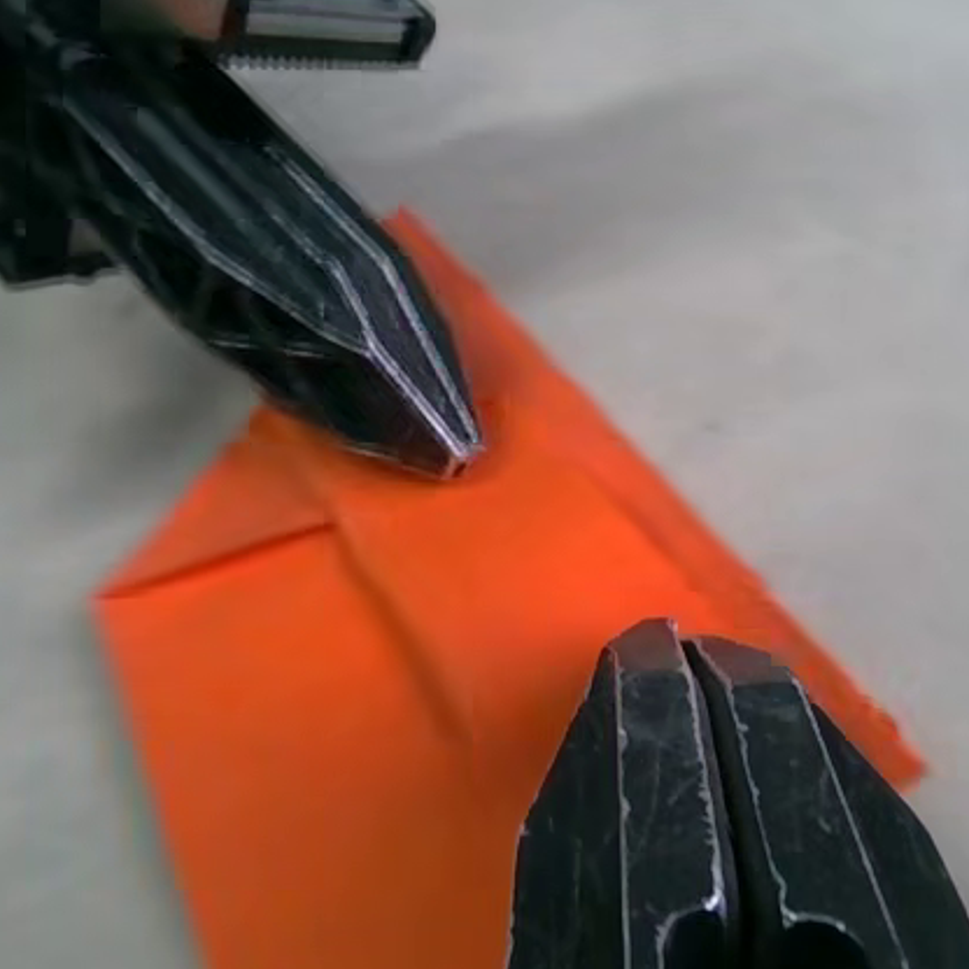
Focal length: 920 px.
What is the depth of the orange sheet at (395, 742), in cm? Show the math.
Real span ≈ 7.9 cm
Edge pixels: (196, 931), (667, 487)
Span in the image = sqrt((667 - 196)^2 + (931 - 487)^2) = 647 px
Depth = focal length * real span / span in the image = 920 * 7.9 / 647 = 11.2 cm
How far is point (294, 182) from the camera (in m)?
0.126
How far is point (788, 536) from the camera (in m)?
0.125
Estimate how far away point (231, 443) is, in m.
0.141
